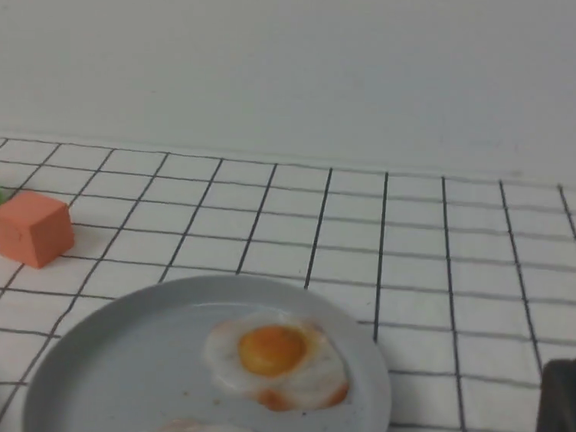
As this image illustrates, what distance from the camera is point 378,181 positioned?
0.582 m

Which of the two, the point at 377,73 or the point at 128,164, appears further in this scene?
the point at 128,164

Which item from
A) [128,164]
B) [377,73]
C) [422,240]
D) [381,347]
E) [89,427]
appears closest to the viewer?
[89,427]

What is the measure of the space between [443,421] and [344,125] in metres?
0.296

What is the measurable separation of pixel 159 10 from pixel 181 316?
0.860 feet

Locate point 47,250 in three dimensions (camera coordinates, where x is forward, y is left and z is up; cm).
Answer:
(48.4, 16.4, -2.4)

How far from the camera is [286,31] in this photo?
1.816ft

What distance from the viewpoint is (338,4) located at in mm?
535

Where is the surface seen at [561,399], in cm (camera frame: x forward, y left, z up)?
(9.1, -3.7, -2.5)

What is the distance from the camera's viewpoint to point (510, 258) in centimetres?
48.7

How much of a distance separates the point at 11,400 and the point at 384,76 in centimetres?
35.9

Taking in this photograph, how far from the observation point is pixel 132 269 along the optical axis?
0.481 metres

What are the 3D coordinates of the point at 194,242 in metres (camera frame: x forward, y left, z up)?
(0.508, 0.068, -0.019)

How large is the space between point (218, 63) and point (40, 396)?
314 mm

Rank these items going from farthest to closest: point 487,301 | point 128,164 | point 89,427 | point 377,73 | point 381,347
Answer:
point 128,164
point 377,73
point 487,301
point 381,347
point 89,427

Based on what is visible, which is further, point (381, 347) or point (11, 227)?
point (11, 227)

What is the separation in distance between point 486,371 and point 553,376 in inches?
12.22

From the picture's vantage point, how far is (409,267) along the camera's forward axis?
1.571ft

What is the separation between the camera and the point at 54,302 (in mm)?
451

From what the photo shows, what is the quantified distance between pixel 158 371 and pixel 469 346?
0.601 ft

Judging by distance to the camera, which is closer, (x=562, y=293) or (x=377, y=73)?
(x=562, y=293)

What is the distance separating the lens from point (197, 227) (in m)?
0.524

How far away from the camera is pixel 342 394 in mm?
373
